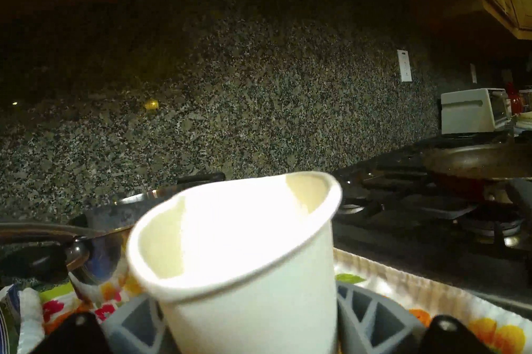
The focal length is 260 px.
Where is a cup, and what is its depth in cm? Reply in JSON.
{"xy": [248, 330], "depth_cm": 6.5}
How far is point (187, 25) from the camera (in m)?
0.457
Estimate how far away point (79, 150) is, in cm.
39.7
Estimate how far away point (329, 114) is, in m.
0.673
